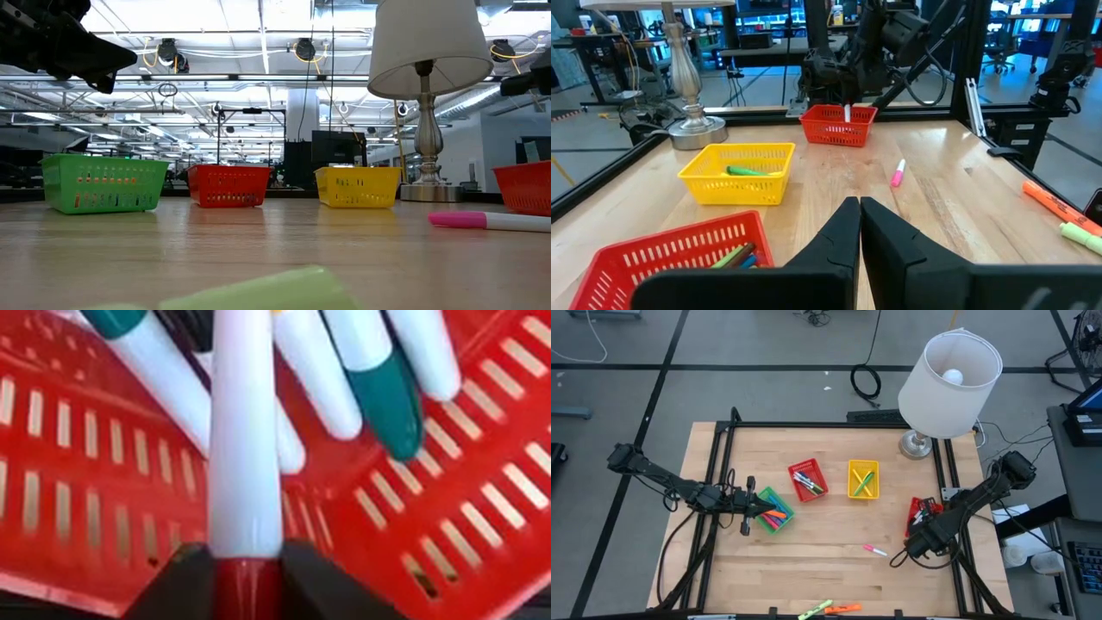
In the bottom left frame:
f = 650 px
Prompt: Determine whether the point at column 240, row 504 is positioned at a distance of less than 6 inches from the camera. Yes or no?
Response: yes

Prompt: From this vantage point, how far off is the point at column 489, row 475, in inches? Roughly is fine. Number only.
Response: 7

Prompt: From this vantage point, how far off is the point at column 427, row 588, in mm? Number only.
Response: 175

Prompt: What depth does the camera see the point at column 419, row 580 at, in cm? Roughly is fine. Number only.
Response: 18

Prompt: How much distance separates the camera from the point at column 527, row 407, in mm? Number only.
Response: 168

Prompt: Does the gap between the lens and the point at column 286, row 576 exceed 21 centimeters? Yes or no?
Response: no

